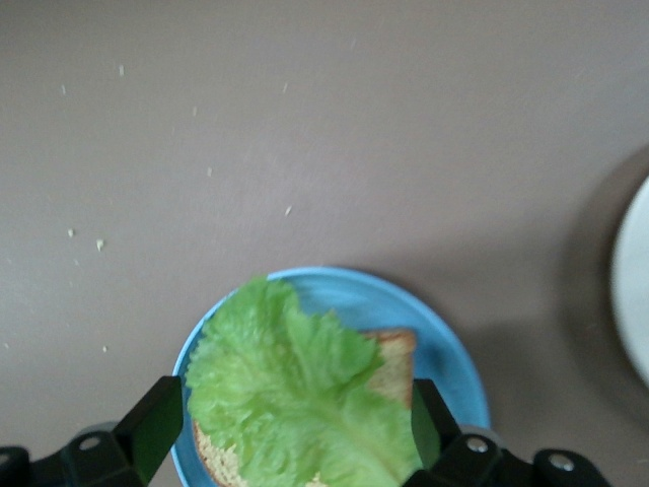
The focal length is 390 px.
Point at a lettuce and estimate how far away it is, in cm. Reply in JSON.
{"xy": [278, 375], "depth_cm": 22.1}
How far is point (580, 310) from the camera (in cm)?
23.2
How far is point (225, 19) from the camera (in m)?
0.256
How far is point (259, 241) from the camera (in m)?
0.259
